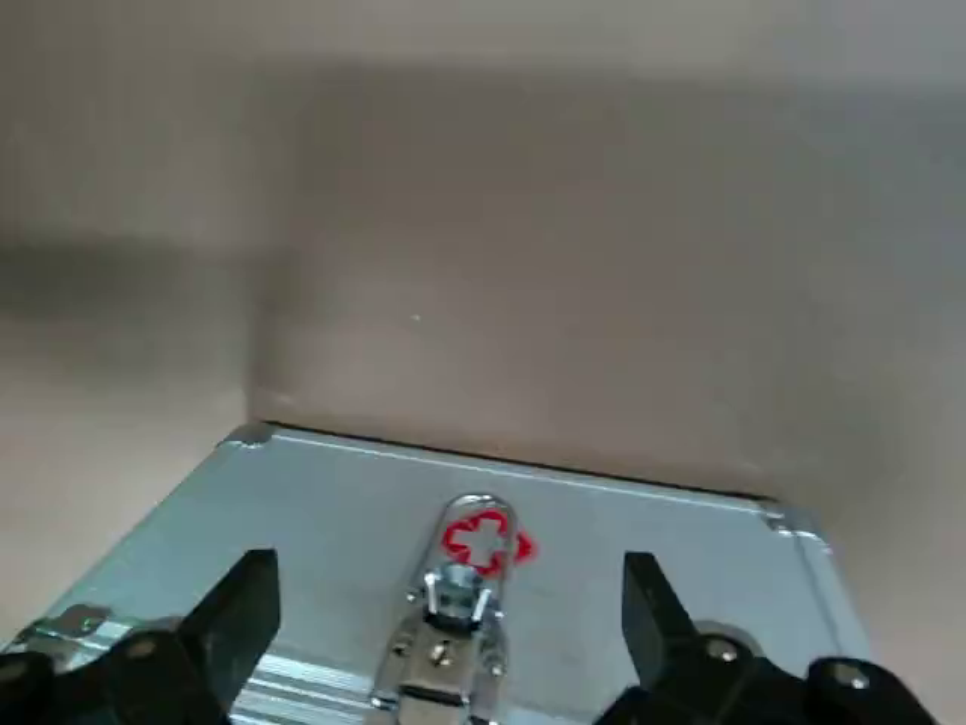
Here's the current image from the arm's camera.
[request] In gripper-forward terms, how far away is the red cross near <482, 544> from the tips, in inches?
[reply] 1.5
